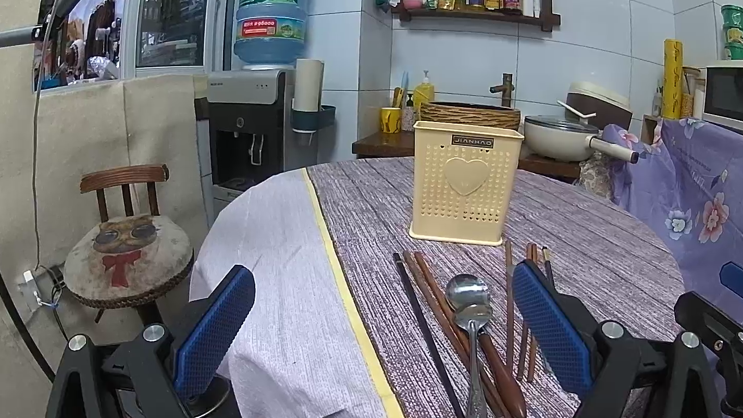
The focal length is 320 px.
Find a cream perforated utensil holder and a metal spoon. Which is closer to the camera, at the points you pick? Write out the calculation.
Cream perforated utensil holder: pixel (463, 168), depth ≈ 39.4 cm
Metal spoon: pixel (466, 292), depth ≈ 28.5 cm
Depths: 28.5 < 39.4
Closer to the camera: metal spoon
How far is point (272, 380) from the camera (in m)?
0.197
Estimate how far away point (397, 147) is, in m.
1.082
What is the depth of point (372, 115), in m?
1.291
